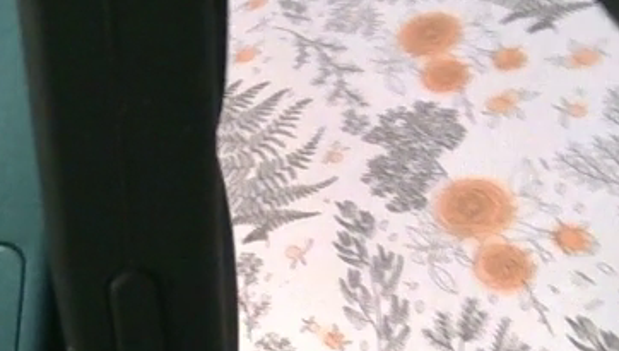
Which sits closer to the camera, pixel (257, 96) or pixel (293, 314), in this frame? Pixel (293, 314)
Could you estimate how far pixel (489, 172) is from the camera? Approx. 0.455 m
camera to pixel (407, 144) distance pls Approx. 0.478 m
Between pixel (359, 110) and pixel (407, 144), how far is it? Approx. 0.044 m
Distance of pixel (241, 226) from the lens? Approx. 0.464 m
Camera-to-pixel (359, 110) range? Approx. 0.502 m
what depth is pixel (505, 192) at Approx. 0.444 m
